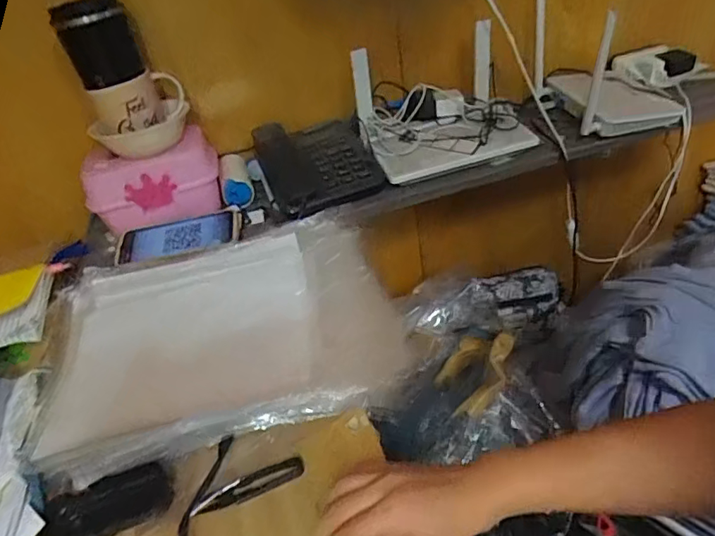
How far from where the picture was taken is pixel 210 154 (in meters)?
0.776

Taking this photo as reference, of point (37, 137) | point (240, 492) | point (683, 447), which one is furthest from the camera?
point (37, 137)

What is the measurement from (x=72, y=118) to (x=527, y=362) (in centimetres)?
80.1

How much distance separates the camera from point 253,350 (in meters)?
0.575

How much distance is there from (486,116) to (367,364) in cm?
47.3

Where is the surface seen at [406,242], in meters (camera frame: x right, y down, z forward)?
(0.097, -0.049, 1.048)

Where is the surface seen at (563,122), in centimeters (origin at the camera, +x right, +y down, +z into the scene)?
(31.9, -22.5, 82.2)

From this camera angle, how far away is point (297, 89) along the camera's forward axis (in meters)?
1.069

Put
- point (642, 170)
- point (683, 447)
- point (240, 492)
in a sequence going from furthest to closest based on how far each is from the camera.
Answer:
point (642, 170)
point (240, 492)
point (683, 447)

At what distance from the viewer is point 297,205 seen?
719mm

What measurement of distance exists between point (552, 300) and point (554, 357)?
20.5cm

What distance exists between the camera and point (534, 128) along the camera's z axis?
2.707ft

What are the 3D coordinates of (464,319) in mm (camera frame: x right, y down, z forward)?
(180, 87, 897)

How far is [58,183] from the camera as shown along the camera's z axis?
79.5cm

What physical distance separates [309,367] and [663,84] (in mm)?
785

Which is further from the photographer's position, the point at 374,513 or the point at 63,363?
the point at 63,363

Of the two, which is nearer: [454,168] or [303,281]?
[303,281]

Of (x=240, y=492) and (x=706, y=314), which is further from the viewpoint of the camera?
(x=706, y=314)

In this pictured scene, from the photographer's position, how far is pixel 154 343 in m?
0.587

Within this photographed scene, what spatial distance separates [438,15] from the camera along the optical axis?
35.90 inches

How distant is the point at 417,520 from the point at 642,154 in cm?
86.8

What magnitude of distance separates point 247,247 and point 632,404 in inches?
20.29

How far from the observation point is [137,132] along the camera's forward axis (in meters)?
0.680
